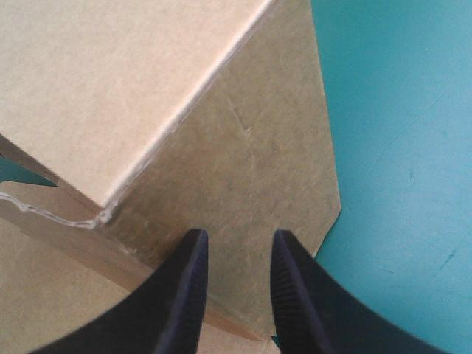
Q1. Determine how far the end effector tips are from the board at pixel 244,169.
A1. 2.9 cm

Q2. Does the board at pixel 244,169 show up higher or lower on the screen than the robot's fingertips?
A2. higher

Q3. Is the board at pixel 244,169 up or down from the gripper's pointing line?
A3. up

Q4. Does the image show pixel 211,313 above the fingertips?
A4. no

